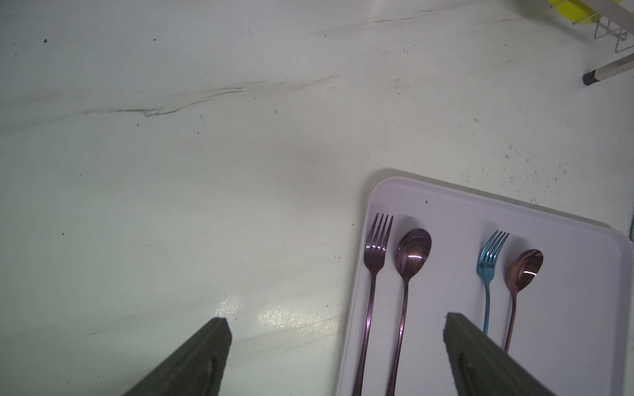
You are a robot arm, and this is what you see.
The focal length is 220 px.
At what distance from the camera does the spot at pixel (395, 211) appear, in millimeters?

I'd estimate 251 mm.

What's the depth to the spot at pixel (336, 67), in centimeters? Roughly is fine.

I'd estimate 25 cm.

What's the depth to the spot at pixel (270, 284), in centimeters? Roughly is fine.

Close to 23 cm.

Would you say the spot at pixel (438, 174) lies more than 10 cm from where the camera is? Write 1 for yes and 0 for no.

1

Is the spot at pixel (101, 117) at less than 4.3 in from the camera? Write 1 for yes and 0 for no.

0

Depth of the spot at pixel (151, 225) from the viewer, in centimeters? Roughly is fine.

About 21 cm from the camera.

